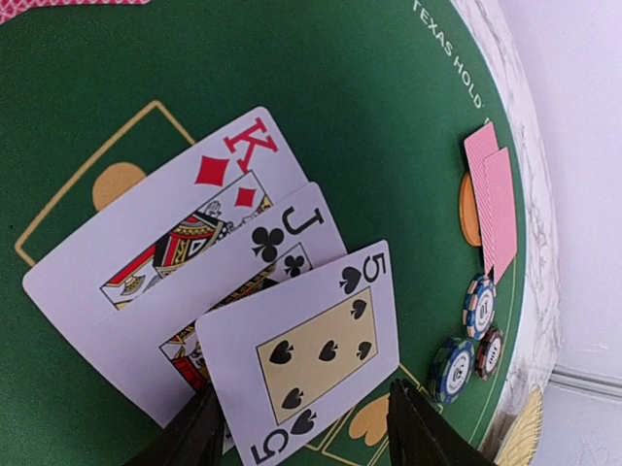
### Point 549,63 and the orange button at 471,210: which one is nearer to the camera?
the orange button at 471,210

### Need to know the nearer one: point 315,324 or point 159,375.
point 159,375

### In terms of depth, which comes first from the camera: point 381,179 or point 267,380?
point 267,380

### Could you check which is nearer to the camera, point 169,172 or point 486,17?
point 169,172

